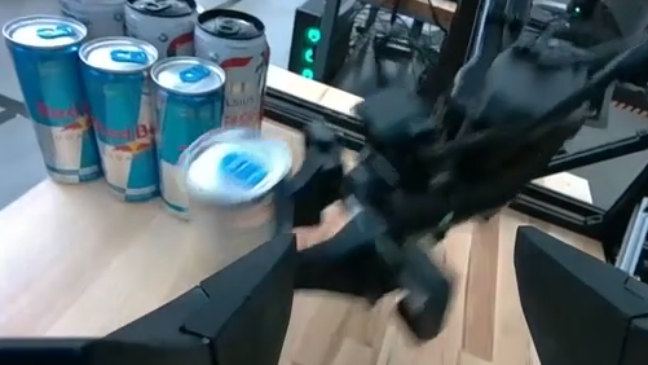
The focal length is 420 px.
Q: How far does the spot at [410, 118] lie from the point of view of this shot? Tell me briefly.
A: Looks like 24.0 centimeters.
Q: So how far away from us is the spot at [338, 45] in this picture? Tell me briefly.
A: I'd say 223.5 centimeters.
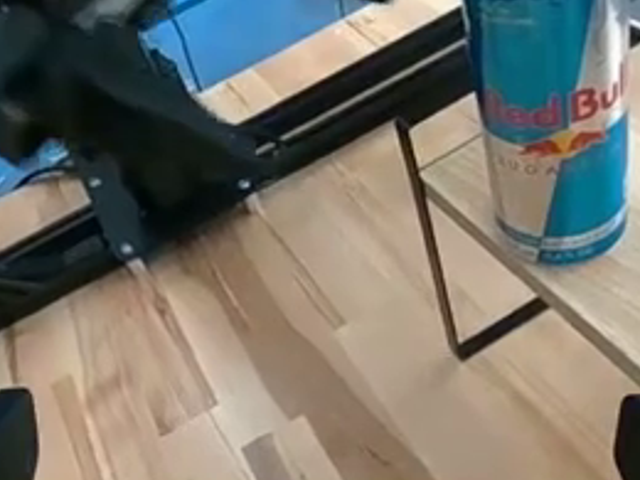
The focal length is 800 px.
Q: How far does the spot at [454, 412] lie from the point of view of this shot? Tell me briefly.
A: Looks like 47.1 centimeters.
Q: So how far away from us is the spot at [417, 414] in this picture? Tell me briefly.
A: I'd say 47.6 centimeters.
